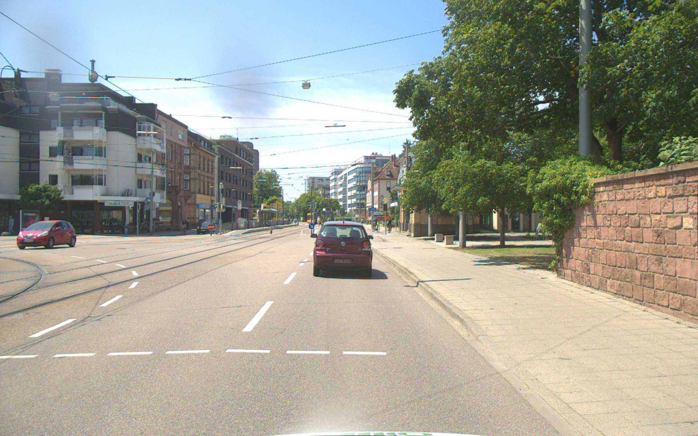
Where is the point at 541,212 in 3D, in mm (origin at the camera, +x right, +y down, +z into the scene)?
(4152, -47, 13039)

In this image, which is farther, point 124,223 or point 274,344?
point 124,223

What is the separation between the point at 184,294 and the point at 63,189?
5237 cm

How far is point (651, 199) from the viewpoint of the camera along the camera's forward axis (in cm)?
925

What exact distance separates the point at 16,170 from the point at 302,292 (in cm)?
5797

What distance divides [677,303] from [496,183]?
2098 cm

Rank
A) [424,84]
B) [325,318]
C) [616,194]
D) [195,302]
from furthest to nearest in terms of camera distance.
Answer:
[424,84] > [195,302] > [616,194] > [325,318]

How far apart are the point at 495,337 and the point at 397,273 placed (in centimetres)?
1037

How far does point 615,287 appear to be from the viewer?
34.3 ft

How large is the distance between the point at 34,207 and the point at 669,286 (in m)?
57.1

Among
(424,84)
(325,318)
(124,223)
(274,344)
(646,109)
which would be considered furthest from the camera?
(124,223)

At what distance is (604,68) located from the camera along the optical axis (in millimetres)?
12784

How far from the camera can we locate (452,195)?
30.0 metres

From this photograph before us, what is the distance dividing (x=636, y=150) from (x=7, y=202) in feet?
184

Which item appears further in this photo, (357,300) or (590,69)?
(590,69)

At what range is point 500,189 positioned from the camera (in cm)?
2789

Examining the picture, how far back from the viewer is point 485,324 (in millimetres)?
8329

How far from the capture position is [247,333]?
309 inches

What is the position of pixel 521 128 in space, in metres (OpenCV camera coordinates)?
(5.38, -2.65, 18.94)

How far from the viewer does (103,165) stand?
194 feet

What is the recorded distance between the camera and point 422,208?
43.4 metres

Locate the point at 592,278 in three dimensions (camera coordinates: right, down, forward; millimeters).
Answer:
(4638, 1197, 11441)

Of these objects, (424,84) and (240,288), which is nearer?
(240,288)
